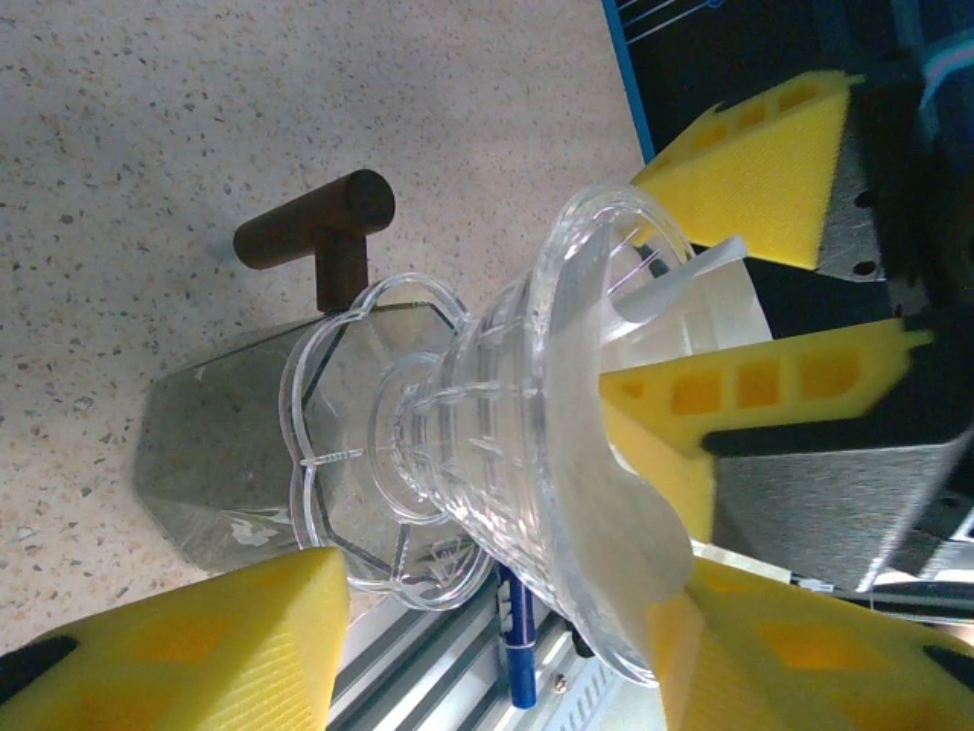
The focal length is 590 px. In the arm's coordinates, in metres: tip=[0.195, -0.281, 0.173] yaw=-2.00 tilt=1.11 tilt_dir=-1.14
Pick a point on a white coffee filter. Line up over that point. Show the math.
White coffee filter: pixel (617, 510)
Where the gripper would land: (99, 553)
Error right in the image ≈ 0.006 m
Error up in the image ≈ 0.011 m
Image right, in the arm's axes = (cos(yaw), sin(yaw)) = (cos(-2.00), sin(-2.00)) = (-0.416, -0.909)
Image up, in the arm's axes = (-sin(yaw), cos(yaw)) = (0.909, -0.416)
Move = error right × image right + error up × image up = 0.006 × (-0.416, -0.909) + 0.011 × (0.909, -0.416) = (0.008, -0.010) m
Goal = tip + move = (0.195, -0.281) + (0.008, -0.010) = (0.203, -0.291) m
Distance to move = √(0.008² + (-0.010)²) = 0.013 m
Already lined up (within 0.02 m)? 0.013 < 0.02, so yes
